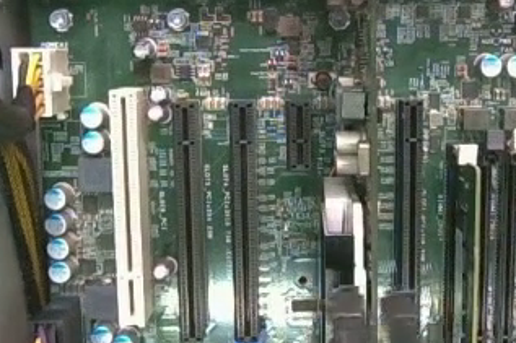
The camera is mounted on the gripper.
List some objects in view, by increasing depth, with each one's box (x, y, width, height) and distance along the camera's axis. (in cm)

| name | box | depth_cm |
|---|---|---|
| white expansion slot | [109, 88, 44, 239] | 22.3 |
| silver capacitor | [132, 37, 26, 23] | 22.4 |
| silver capacitor | [44, 182, 33, 29] | 22.9 |
| black expansion slot | [285, 99, 28, 72] | 23.3 |
| black expansion slot | [394, 99, 31, 190] | 23.4 |
| black expansion slot | [173, 101, 35, 239] | 23.7 |
| black expansion slot | [228, 101, 32, 240] | 23.8 |

